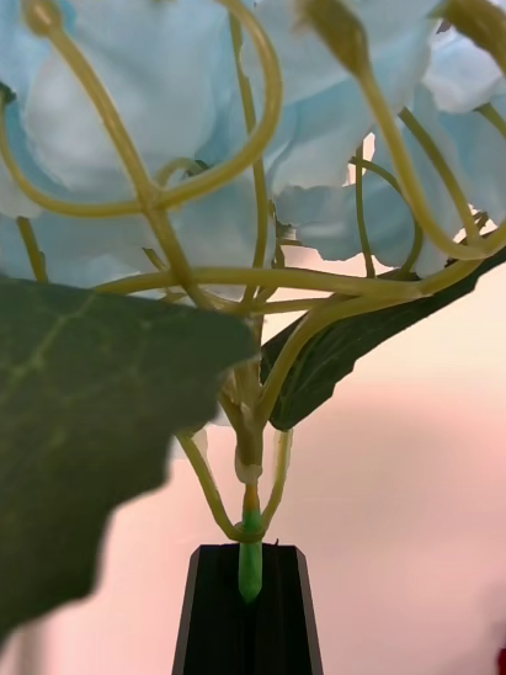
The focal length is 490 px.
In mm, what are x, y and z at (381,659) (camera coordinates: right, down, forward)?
(71, 180, 275)

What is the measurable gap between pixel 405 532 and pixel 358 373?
0.313 feet

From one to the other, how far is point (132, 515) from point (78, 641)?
7.3 cm

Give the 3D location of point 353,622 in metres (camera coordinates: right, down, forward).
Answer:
(0.057, 0.161, 0.277)

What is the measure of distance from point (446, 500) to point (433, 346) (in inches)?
3.60

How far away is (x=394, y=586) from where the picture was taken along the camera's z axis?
0.280 meters

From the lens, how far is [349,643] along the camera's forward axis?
0.904ft

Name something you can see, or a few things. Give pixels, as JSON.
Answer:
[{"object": "blue flower", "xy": [206, 83]}]

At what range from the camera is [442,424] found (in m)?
0.294

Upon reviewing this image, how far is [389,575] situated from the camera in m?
0.281

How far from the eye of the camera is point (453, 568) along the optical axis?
11.09 inches

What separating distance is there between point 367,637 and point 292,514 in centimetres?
7.8

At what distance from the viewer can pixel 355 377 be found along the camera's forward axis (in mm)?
298

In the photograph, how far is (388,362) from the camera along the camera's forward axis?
29.9cm

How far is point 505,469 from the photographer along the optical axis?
11.42 inches
